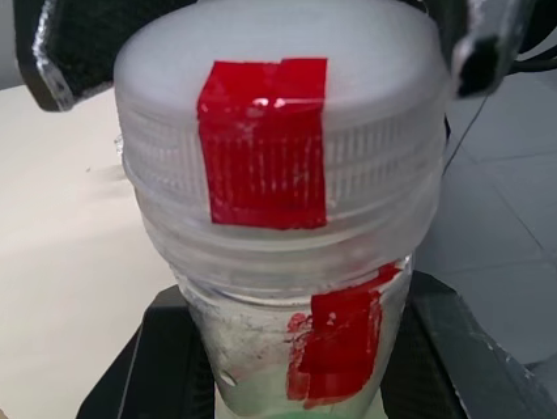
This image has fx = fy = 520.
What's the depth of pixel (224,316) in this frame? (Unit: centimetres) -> Somewhere near 6.3 cm.
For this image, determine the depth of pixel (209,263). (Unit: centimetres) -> It's roughly 5.7 cm from the lens.
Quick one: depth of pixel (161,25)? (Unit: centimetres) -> Roughly 6.1 cm from the viewpoint.
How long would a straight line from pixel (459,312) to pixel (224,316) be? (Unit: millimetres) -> Close to 31 mm.
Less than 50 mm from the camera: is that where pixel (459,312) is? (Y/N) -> N.
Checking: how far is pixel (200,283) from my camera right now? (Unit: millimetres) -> Estimated at 61 mm.
